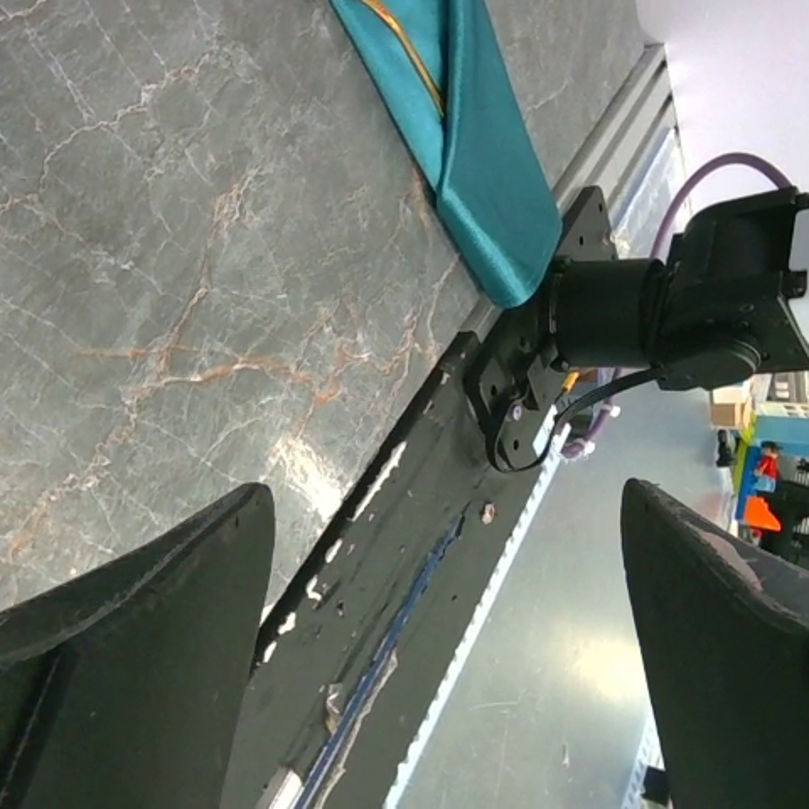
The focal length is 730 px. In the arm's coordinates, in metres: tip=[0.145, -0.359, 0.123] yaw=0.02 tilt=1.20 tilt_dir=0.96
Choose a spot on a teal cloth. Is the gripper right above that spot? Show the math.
Teal cloth: pixel (469, 144)
Going straight down, the gripper lands at: (120, 466)
Offset right in the image ~ 0.161 m
Offset up in the image ~ 0.133 m
Image right, in the arm's axes = (cos(yaw), sin(yaw)) = (cos(0.02), sin(0.02)) = (1.000, 0.020)
Image up, in the arm's axes = (-sin(yaw), cos(yaw)) = (-0.020, 1.000)
Move = offset right * image right + offset up * image up = 0.161 * (1.000, 0.020) + 0.133 * (-0.020, 1.000) = (0.158, 0.136) m
New position = tip + move = (0.145, -0.359) + (0.158, 0.136) = (0.303, -0.223) m
Distance to move = sqrt(0.158**2 + 0.136**2) = 0.208 m
Lined up (within 0.02 m)? 0.208 >= 0.02, so no
